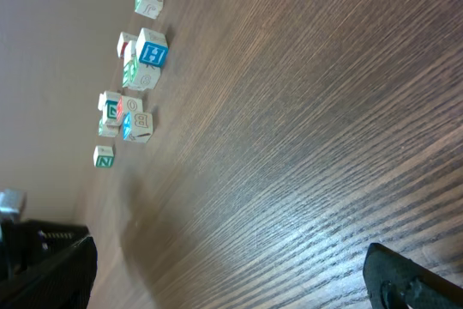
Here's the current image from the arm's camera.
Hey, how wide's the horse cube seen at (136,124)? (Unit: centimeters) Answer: roughly 3.7 centimeters
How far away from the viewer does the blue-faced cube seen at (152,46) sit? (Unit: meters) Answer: roughly 0.333 meters
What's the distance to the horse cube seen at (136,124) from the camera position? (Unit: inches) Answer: roughly 13.7 inches
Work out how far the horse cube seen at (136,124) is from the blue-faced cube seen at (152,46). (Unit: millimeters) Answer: roughly 96 millimeters
